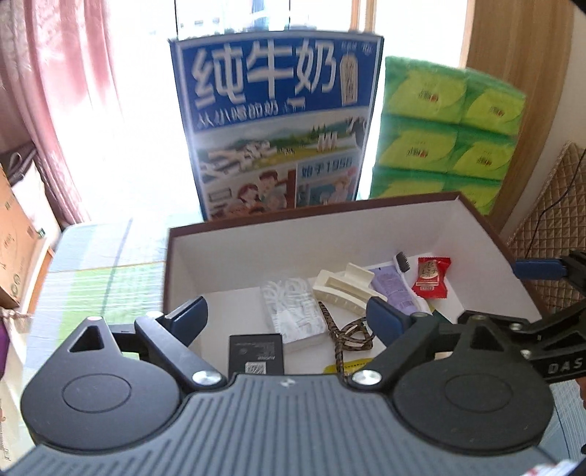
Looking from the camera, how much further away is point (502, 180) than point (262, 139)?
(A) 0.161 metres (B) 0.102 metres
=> (B)
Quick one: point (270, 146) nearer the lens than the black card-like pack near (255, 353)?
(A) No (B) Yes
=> (A)
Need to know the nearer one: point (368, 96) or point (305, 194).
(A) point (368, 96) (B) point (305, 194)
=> (A)
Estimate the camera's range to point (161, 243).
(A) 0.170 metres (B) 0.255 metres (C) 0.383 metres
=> (C)
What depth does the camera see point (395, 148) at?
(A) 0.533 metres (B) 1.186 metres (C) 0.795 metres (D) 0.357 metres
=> (D)
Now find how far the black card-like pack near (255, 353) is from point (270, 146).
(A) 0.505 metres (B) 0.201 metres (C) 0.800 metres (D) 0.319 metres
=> (B)
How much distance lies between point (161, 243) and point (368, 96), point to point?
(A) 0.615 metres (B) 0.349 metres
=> (B)
